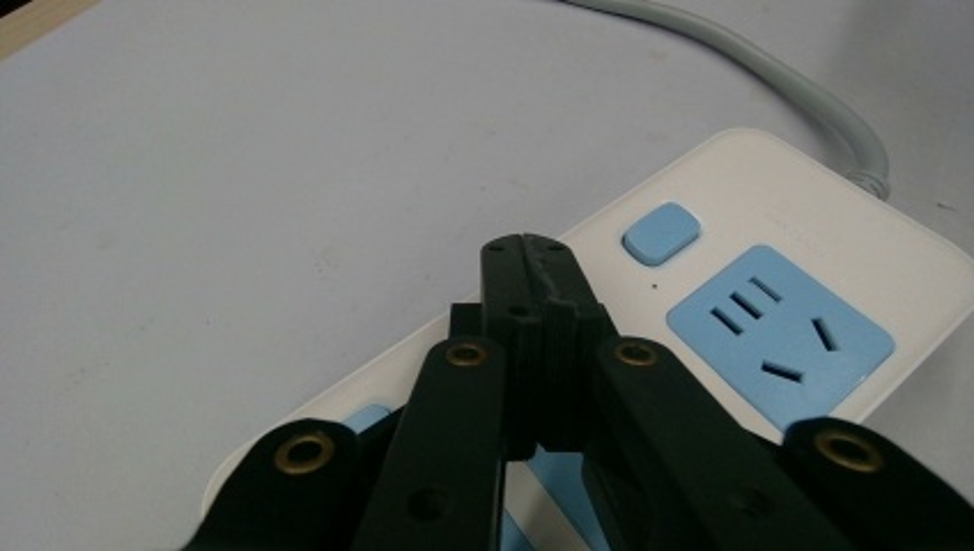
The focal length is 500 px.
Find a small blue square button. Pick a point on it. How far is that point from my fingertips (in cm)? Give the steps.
Where the fingertips would meet: at (532, 304), depth ≈ 11.2 cm
Small blue square button: at (665, 230), depth ≈ 11.6 cm
Forward = object depth − fingertip depth = 11.6 − 11.2 = 0.4 cm
Right of the fingertips ≈ 3.1 cm
Down from the fingertips ≈ -1.7 cm
Distance = √(forward² + right² + down²) = √(0.4² + 3.1² + (-1.7)²) = 3.6 cm
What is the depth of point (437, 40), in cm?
21.5
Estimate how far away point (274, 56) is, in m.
0.22
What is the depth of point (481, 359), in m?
0.07
